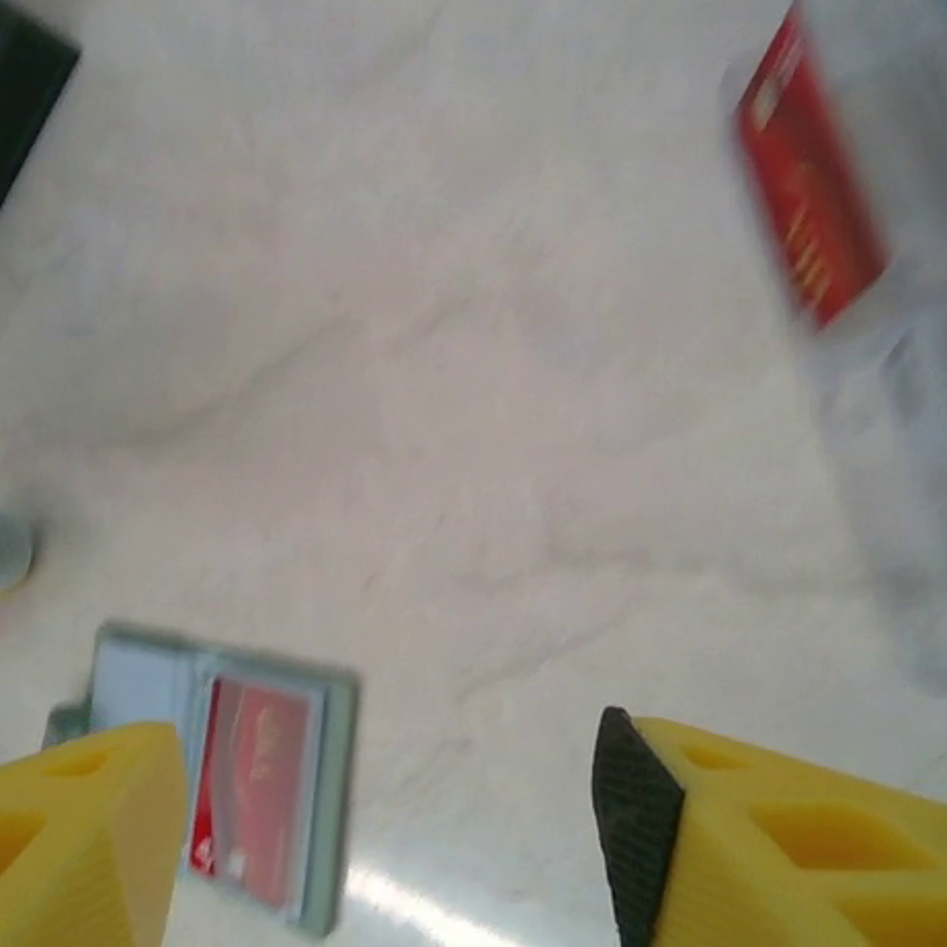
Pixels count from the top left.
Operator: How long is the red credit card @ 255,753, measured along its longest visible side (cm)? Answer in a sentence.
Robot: The overall length of the red credit card @ 255,753 works out to 8.4 cm.
